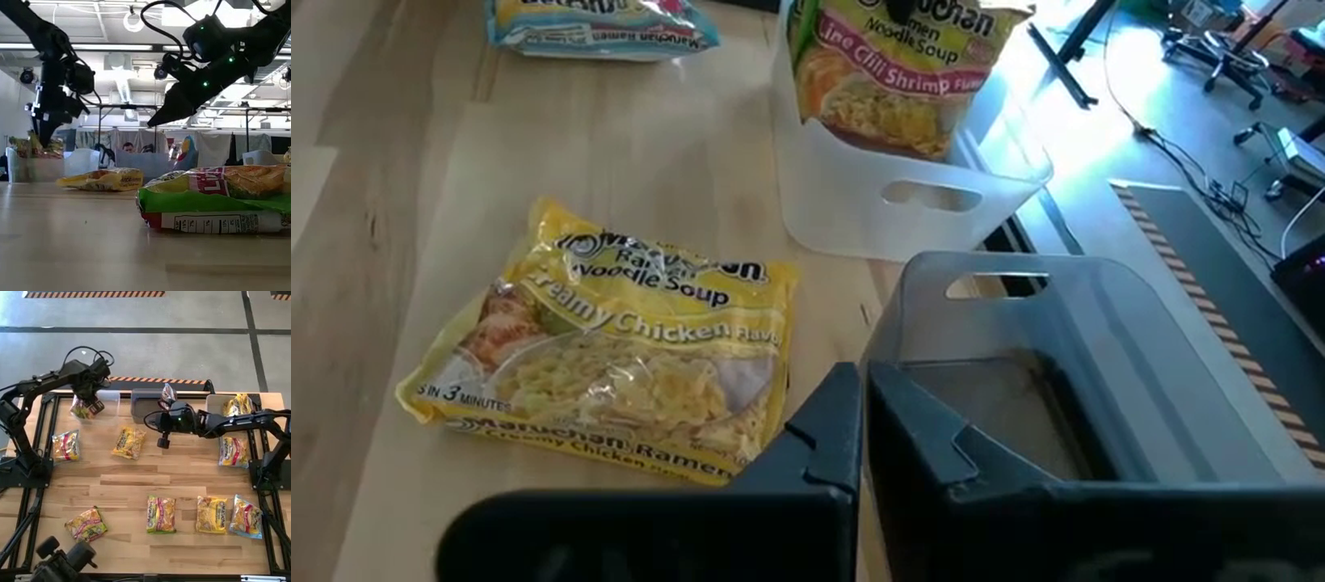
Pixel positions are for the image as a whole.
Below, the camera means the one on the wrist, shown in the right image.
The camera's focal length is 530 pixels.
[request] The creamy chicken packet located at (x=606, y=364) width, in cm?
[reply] 12.9 cm.
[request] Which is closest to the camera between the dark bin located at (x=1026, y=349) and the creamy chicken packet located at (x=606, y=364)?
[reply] The creamy chicken packet.
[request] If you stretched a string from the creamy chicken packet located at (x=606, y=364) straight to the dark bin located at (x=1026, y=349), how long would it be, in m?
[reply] 0.227 m.
